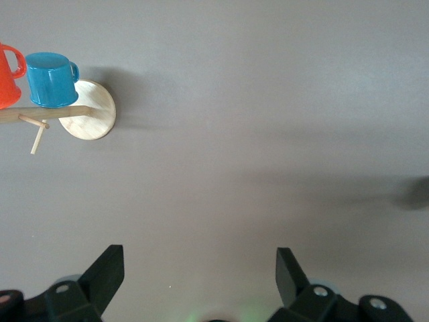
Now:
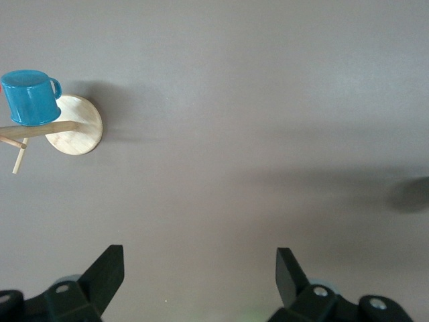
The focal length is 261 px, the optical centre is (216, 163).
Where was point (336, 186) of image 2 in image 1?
[342, 182]
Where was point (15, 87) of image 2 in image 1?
[36, 69]
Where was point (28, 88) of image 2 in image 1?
[49, 71]
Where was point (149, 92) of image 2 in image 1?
[163, 81]
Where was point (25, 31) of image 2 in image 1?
[43, 15]
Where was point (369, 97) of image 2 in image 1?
[379, 95]
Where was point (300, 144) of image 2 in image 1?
[309, 139]
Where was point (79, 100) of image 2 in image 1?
[94, 86]
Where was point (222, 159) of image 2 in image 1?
[232, 150]
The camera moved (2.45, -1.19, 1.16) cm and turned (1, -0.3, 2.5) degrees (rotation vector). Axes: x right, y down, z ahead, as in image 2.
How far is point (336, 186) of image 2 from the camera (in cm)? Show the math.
Same point in image 1: (342, 182)
Lens distortion: small
Corrected for the turn = (342, 182) rotated by (-1, 0.3, -2.5) degrees = (345, 181)
Shift in x = 345 - 336 = 9 px, too small to triangulate
Estimated depth: about 58.0 cm
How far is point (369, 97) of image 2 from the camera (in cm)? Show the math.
Same point in image 1: (379, 95)
Lens distortion: small
Corrected for the turn = (379, 95) rotated by (-1, 0.3, -2.5) degrees = (377, 93)
Shift in x = 377 - 369 = 8 px, too small to triangulate
Estimated depth: about 53.8 cm
